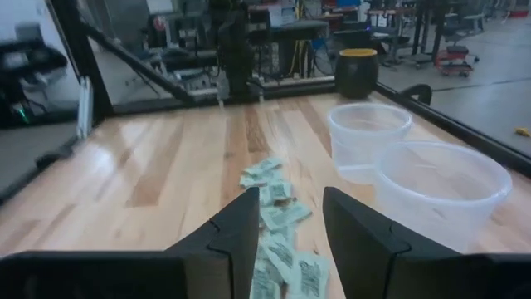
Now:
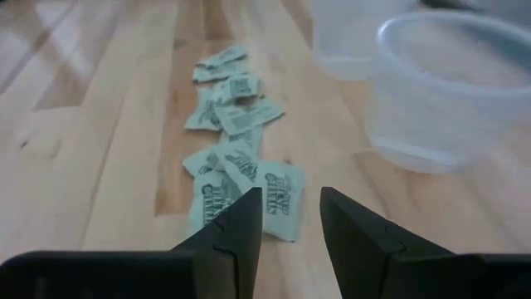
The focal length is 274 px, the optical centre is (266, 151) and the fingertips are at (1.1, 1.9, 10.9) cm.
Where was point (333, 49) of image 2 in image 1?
[347, 160]
